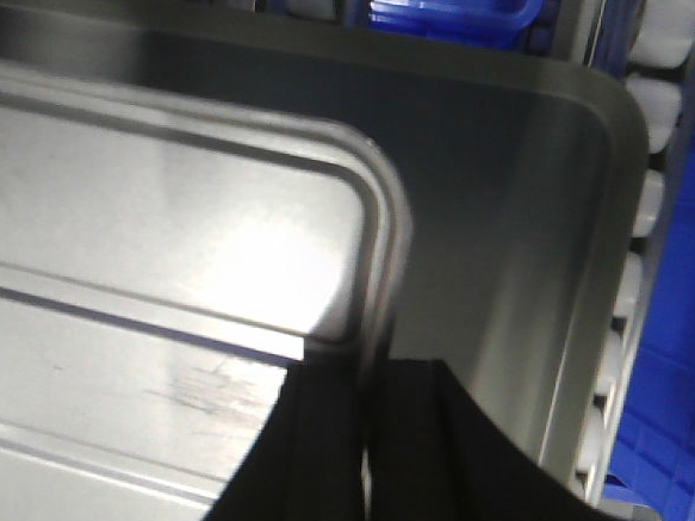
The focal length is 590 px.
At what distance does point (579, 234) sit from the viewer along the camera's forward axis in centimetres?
24.6

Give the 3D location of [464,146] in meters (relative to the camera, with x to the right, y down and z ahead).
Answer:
(0.050, -0.049, 0.251)

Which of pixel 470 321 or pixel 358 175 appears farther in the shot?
pixel 470 321

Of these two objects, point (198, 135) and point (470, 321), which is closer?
point (198, 135)

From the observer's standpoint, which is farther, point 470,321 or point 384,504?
point 470,321

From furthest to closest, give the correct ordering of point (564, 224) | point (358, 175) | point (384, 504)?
point (564, 224) > point (358, 175) > point (384, 504)

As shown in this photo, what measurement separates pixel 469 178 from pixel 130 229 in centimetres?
15.9

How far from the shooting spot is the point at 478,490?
0.071 meters

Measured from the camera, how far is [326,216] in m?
0.120

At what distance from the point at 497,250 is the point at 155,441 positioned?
0.158 metres

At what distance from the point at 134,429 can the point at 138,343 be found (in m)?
0.024

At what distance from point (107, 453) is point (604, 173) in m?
0.207

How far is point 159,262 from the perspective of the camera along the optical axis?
0.132 meters

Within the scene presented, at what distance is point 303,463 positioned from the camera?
0.266 feet

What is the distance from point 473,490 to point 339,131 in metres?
0.071

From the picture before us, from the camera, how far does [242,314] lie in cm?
13.1

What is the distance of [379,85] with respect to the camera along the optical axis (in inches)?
10.04

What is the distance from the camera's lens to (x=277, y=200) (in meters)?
0.121

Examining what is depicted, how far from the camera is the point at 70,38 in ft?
0.904

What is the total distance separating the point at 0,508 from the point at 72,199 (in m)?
0.099

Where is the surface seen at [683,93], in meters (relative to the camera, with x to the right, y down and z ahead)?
(0.146, -0.073, 0.253)

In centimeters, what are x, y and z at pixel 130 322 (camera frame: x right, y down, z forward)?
(-5.0, 1.4, 13.7)

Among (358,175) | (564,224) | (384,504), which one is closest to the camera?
(384,504)
